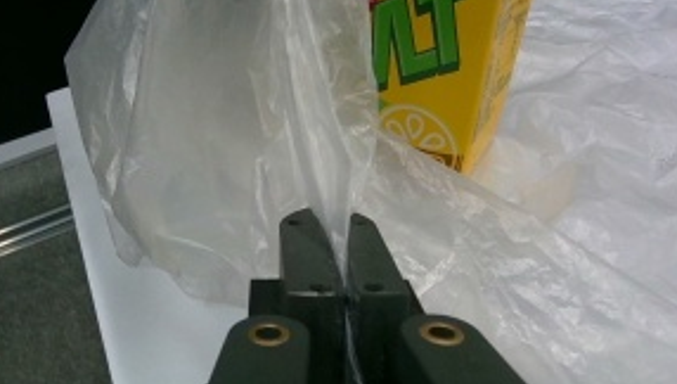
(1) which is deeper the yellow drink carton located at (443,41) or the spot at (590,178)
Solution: The spot at (590,178).
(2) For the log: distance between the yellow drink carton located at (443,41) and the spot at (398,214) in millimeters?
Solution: 60 mm.
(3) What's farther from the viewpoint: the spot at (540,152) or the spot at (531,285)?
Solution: The spot at (540,152).
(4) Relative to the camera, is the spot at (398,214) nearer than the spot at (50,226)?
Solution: Yes.
